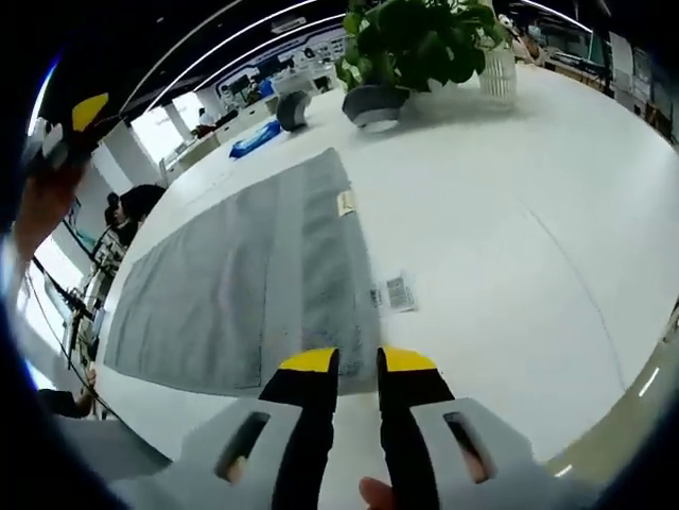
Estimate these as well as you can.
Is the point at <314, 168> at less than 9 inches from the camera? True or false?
False
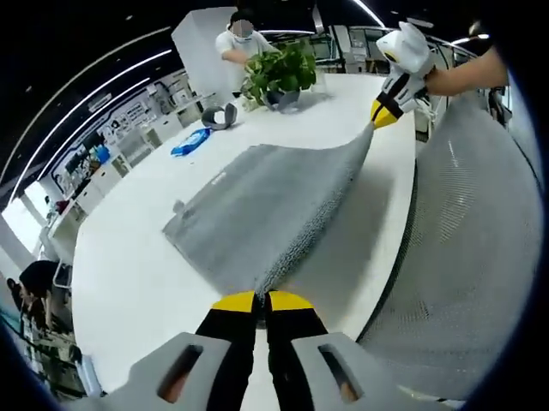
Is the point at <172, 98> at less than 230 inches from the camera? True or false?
True
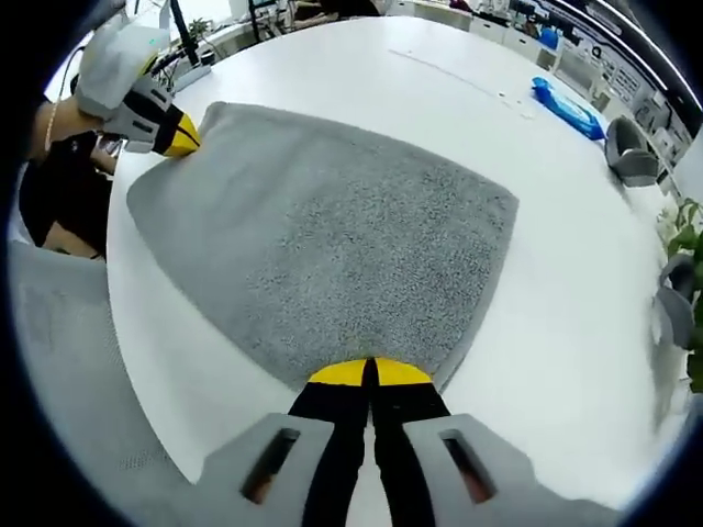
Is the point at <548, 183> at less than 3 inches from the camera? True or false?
False
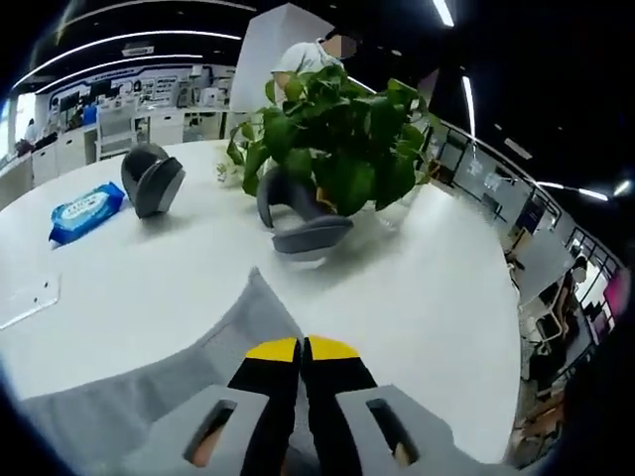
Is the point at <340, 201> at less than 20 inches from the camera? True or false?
True
